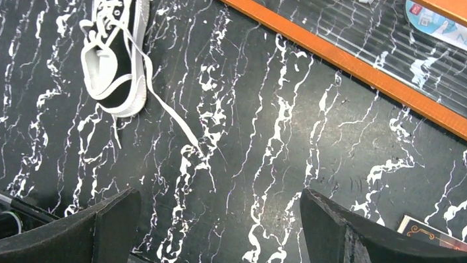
Input: How far are the fingers' ends from the shoe at [113, 57]? Roughly is fine.
Output: 36cm
